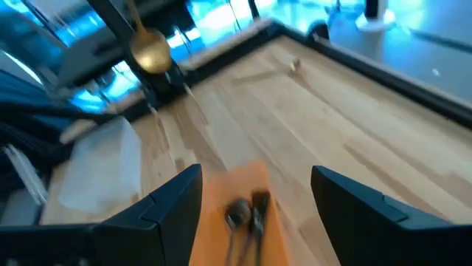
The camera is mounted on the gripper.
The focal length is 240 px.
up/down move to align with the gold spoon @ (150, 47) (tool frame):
up by 2.0 inches
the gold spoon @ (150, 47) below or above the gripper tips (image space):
above
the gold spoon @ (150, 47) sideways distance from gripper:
left by 4.2 inches
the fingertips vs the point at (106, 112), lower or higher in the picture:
lower
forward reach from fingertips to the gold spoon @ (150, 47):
6.7 inches
